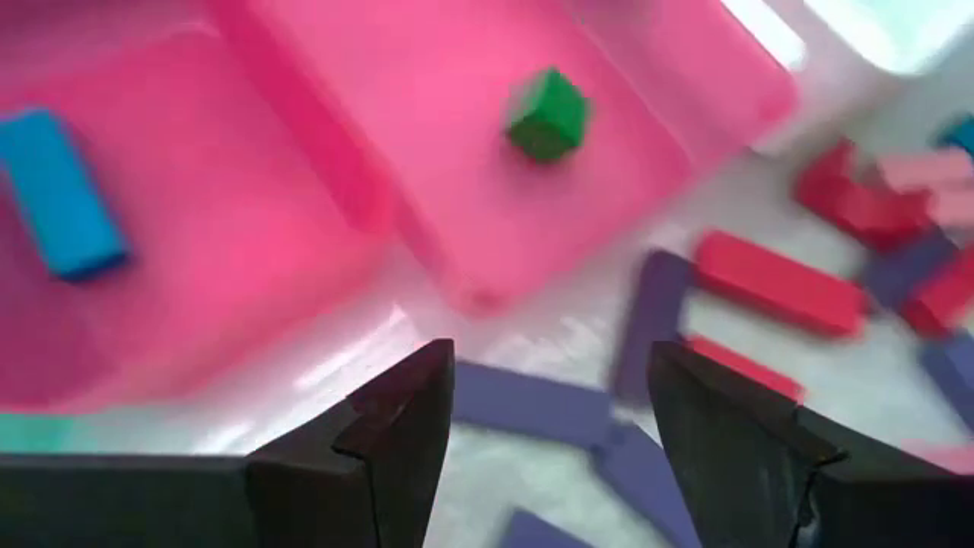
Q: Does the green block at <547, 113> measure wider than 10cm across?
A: No
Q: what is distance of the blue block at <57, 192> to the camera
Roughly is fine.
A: 20cm from the camera.
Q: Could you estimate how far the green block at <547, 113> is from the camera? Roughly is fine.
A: It's 24cm away.
